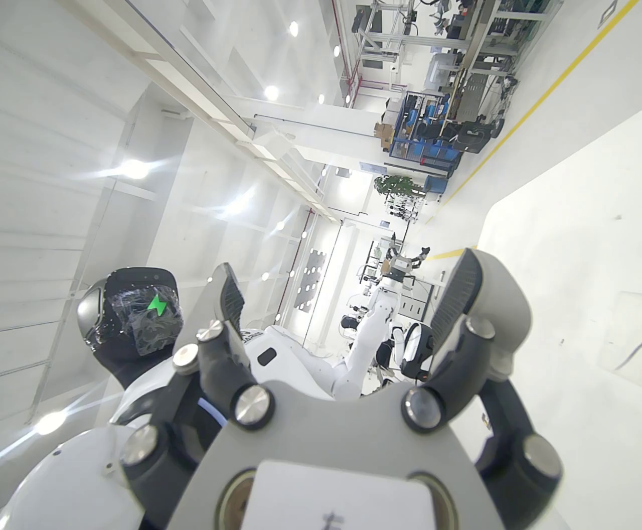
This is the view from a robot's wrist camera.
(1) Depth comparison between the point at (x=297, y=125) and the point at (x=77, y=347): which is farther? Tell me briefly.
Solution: I think the point at (x=297, y=125).
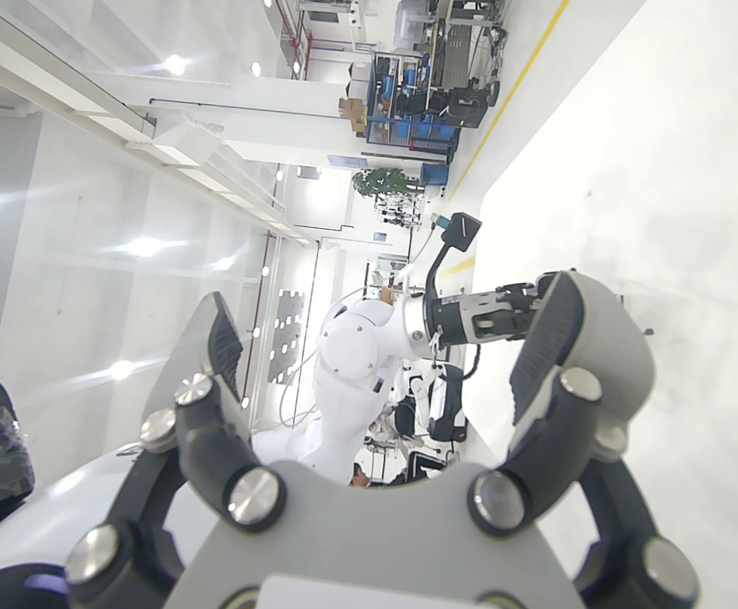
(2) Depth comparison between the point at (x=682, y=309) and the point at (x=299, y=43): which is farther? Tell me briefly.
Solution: I think the point at (x=299, y=43).
